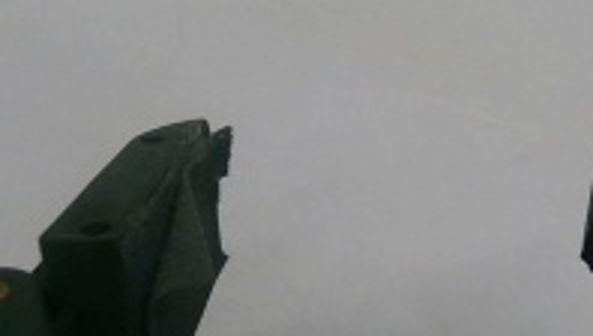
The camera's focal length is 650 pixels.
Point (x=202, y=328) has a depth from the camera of 6 inches.
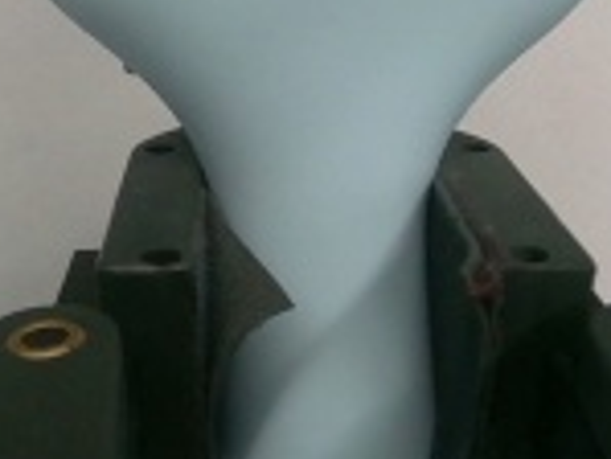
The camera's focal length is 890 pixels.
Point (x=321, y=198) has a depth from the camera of 3 inches.
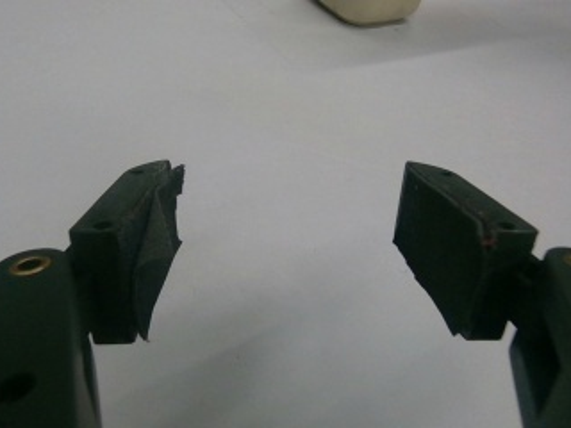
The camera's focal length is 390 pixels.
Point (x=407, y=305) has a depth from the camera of 6 inches.
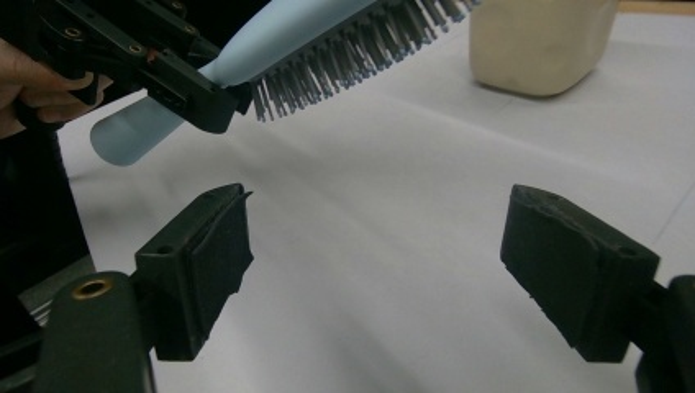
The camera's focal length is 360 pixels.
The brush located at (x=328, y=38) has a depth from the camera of 6 inches.
